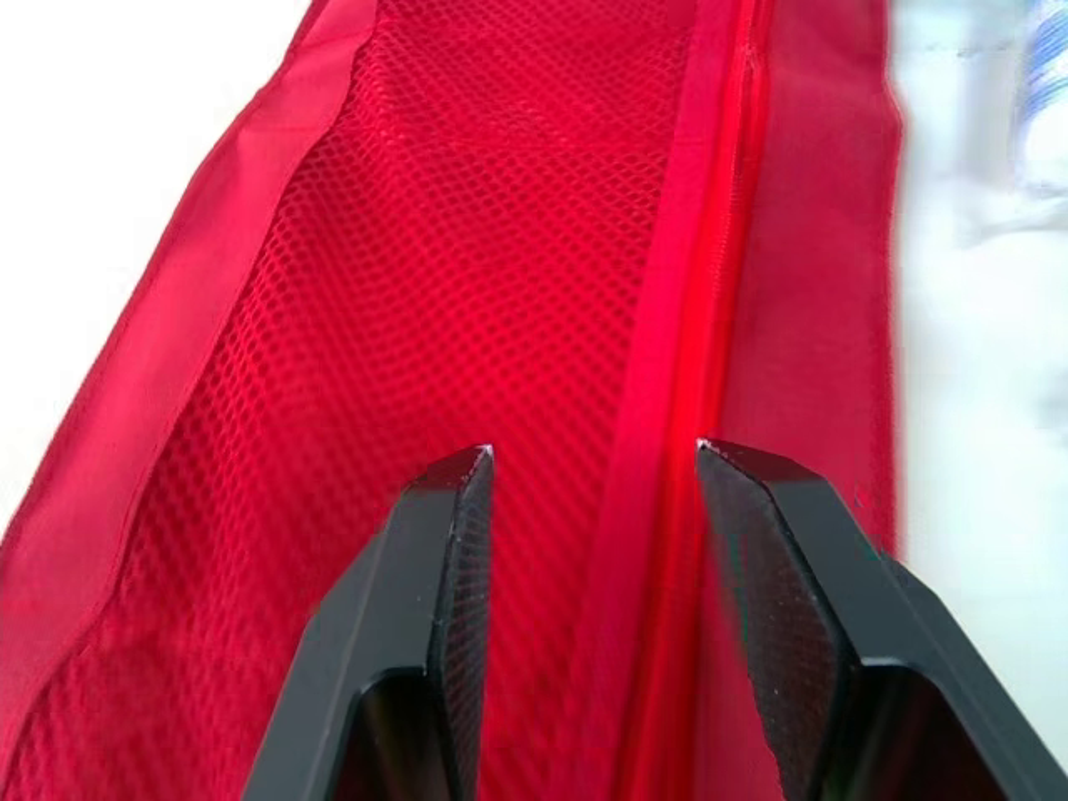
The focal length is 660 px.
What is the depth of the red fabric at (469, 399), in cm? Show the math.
Real size: about 18.4 cm
Edges: (77, 399), (890, 399)
Size in the image = 890 - 77 = 813 px
Distance from the camera = focal length * real size / size in the image = 660 * 18.4 / 813 = 14.9 cm
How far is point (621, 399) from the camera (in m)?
0.125
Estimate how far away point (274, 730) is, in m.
0.055
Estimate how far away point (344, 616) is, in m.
0.063
